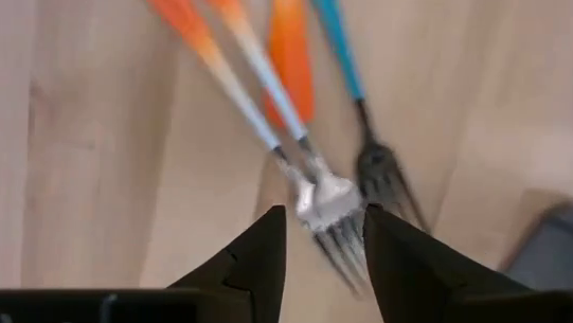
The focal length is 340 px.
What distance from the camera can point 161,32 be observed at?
0.13 metres

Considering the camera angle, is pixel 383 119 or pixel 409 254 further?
pixel 383 119

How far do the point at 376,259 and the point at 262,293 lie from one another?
1.56 inches

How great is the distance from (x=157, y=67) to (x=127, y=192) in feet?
0.17

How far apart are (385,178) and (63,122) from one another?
0.14 m

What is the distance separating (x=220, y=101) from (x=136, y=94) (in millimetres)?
32

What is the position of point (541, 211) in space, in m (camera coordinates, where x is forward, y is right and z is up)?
(0.182, 0.140, -0.027)

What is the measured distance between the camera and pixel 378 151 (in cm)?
15.6

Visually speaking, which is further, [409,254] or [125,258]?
[125,258]

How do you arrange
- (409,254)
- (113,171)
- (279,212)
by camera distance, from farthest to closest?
(113,171)
(279,212)
(409,254)

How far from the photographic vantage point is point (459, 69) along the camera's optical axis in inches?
6.07

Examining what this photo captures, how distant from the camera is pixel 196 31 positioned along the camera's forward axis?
0.428ft

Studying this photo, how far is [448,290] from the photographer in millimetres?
59

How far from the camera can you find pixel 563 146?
0.17 meters

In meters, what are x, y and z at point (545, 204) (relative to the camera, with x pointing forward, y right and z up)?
(0.181, 0.142, -0.024)

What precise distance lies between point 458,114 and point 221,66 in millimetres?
110

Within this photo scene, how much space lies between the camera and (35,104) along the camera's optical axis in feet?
0.43

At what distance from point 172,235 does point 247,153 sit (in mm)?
49

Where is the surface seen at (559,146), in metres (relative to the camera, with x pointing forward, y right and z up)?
(0.174, 0.143, 0.008)

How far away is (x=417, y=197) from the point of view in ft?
0.55

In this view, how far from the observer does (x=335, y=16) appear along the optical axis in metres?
0.14

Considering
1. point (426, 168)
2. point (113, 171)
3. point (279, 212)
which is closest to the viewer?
point (279, 212)

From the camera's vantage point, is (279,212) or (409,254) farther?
(279,212)
